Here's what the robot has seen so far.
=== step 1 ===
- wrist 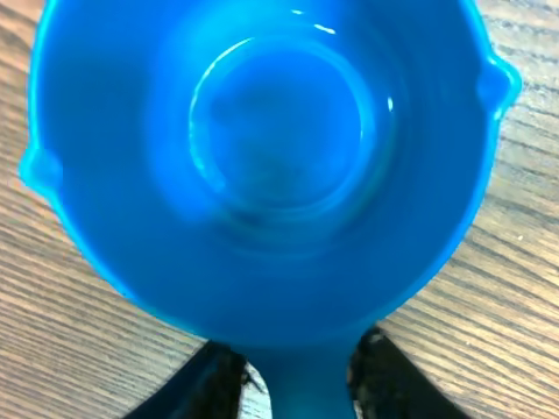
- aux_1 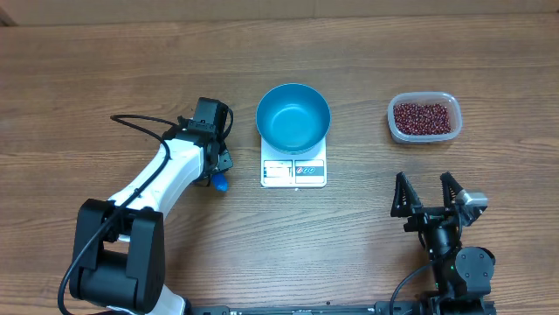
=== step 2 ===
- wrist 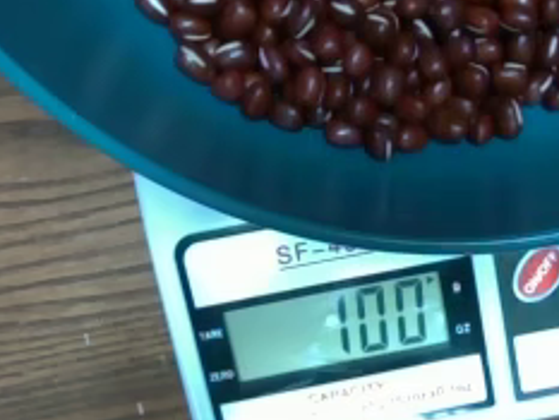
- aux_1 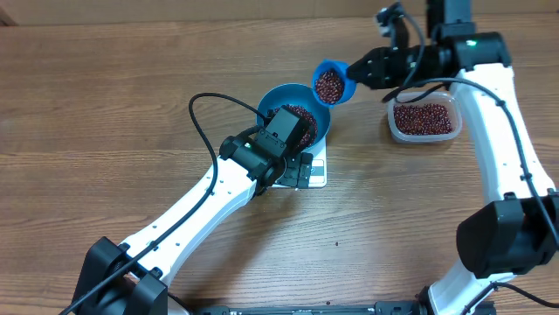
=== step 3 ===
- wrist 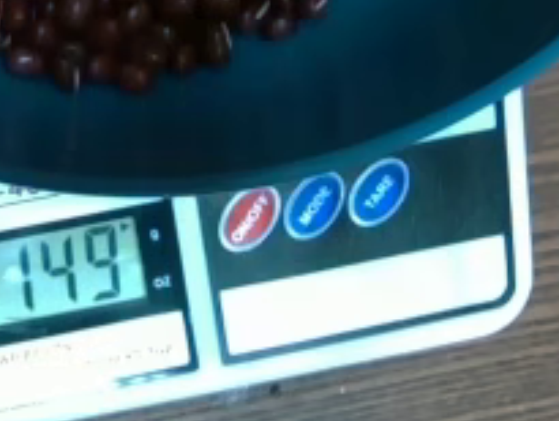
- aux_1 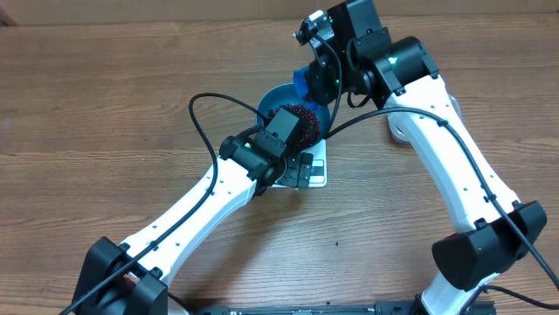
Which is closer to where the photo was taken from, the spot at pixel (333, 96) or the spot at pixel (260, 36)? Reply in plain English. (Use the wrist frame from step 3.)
In the comparison between the spot at pixel (333, 96) and the spot at pixel (260, 36), the closer to the camera is the spot at pixel (333, 96).

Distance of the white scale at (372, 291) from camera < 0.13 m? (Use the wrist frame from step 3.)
Nope.

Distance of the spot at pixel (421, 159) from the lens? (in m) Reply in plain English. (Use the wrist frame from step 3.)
In camera coordinates, the spot at pixel (421, 159) has a depth of 0.201 m.

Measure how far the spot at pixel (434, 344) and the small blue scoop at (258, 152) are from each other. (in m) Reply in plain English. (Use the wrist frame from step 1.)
In the real scene, the spot at pixel (434, 344) and the small blue scoop at (258, 152) are separated by 0.086 m, point to point.

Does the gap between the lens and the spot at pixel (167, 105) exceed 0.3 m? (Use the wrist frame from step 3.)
Nope.

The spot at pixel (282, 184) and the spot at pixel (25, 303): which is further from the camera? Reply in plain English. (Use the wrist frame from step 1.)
Of the spot at pixel (282, 184) and the spot at pixel (25, 303), the one sitting further away is the spot at pixel (25, 303).

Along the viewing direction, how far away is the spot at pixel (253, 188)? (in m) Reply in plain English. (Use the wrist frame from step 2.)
The spot at pixel (253, 188) lies at roughly 0.113 m from the camera.

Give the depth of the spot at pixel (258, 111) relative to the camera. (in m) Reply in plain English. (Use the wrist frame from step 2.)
The camera's distance to the spot at pixel (258, 111) comes out to 0.154 m.

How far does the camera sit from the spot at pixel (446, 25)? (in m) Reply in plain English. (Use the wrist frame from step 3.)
From the lens, the spot at pixel (446, 25) is about 0.139 m away.

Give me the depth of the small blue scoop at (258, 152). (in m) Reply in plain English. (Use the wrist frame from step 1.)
The small blue scoop at (258, 152) appears at a camera distance of 0.106 m.

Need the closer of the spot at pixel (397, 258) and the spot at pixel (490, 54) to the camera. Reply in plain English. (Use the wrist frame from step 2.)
Of the spot at pixel (397, 258) and the spot at pixel (490, 54), the lower depth value goes to the spot at pixel (490, 54).

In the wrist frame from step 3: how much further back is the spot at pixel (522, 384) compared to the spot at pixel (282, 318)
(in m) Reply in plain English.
Depth-wise, the spot at pixel (522, 384) exceeds the spot at pixel (282, 318) by 0.033 m.

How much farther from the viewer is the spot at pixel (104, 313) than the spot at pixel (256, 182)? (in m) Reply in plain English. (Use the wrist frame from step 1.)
From the viewpoint, the spot at pixel (104, 313) is farther than the spot at pixel (256, 182) by approximately 0.030 m.

